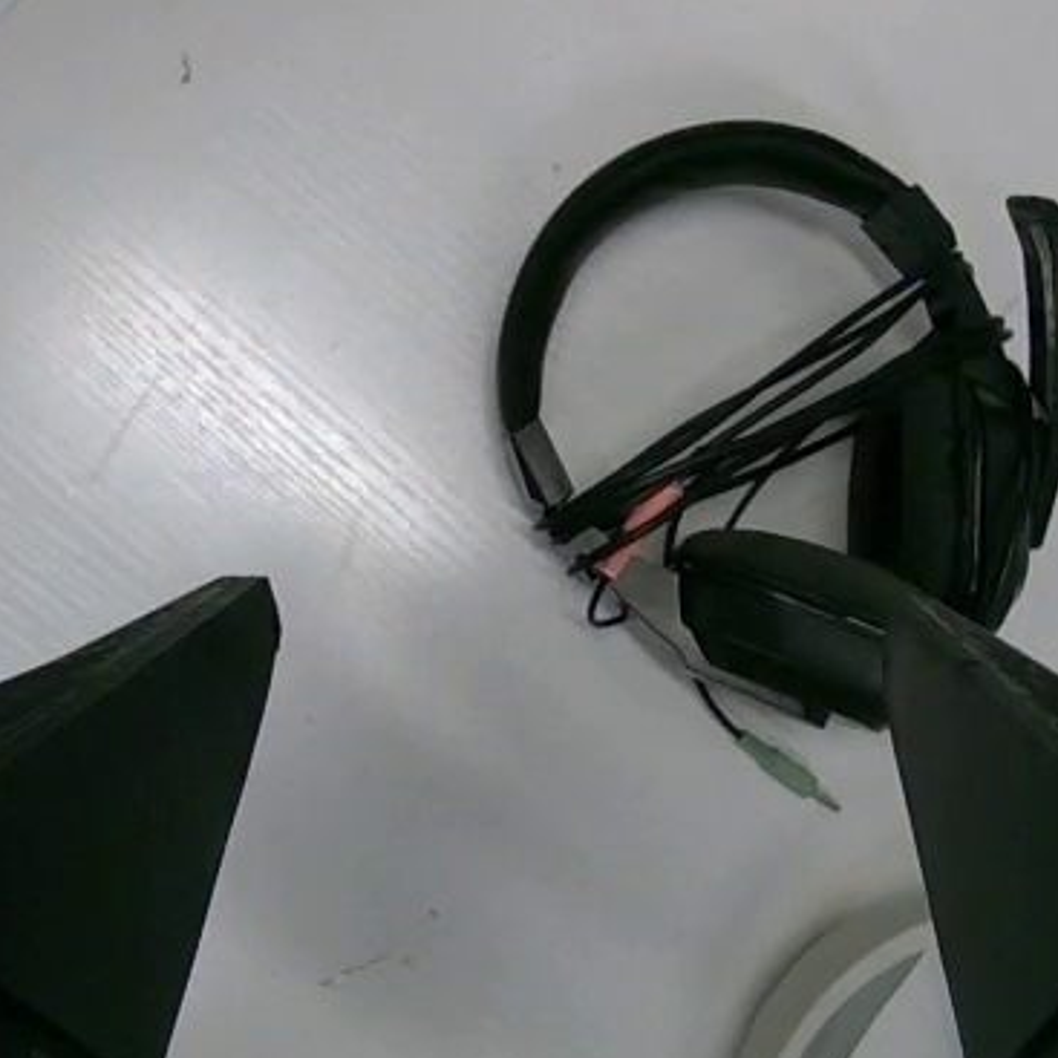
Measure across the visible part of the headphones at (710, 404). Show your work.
Actual span ≈ 17.3 cm
Edge pixels: (501, 349), (1052, 496)
Span in pixels = sqrt((1052 - 501)^2 + (496 - 349)^2) = 570 px
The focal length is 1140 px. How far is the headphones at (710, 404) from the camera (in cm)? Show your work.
Distance = focal length * actual span / span in pixels = 1140 * 17.3 / 570 = 34.6 cm
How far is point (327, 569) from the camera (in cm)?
34.6
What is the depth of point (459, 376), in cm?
35.9
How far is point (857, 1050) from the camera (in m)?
0.382
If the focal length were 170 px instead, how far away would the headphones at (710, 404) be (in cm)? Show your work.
Distance = focal length * actual span / span in pixels = 170 * 17.3 / 570 = 5.2 cm
